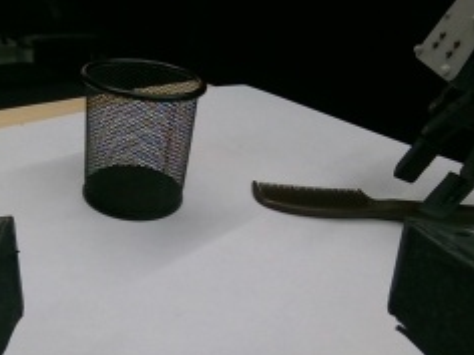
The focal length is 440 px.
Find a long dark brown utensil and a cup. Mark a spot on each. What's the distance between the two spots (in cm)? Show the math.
Long dark brown utensil: pixel (322, 203), depth ≈ 38.5 cm
Cup: pixel (141, 193), depth ≈ 32.7 cm
Difference in the image plane ≈ 15.5 cm
Depth difference = 38.5 − 32.7 = 5.8 cm
Straight-line distance = √(difference in the image plane² + depth difference²) = √(15.5² + 5.8²) = 16.5 cm
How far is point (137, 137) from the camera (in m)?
0.300
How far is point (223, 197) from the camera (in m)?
0.387
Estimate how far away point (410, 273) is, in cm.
9.2
